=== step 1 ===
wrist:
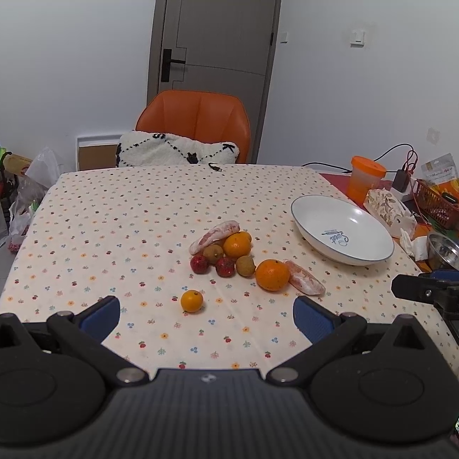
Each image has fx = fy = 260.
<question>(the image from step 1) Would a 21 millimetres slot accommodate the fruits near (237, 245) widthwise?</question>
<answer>No.</answer>
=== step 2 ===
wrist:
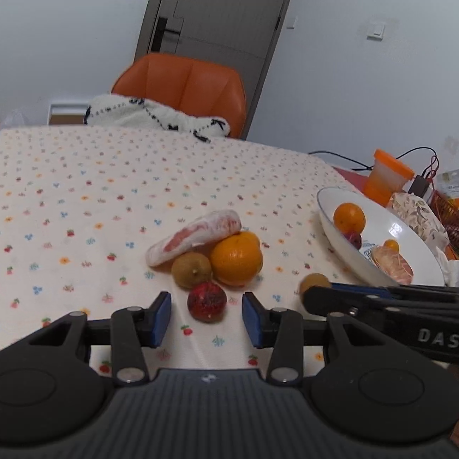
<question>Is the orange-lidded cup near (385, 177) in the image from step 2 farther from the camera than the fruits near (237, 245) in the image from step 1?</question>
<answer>Yes.</answer>
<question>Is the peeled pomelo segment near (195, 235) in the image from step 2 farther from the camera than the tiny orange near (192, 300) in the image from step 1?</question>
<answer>No.</answer>
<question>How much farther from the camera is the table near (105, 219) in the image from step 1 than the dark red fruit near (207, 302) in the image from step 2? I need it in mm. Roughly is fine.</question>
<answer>263 millimetres.</answer>
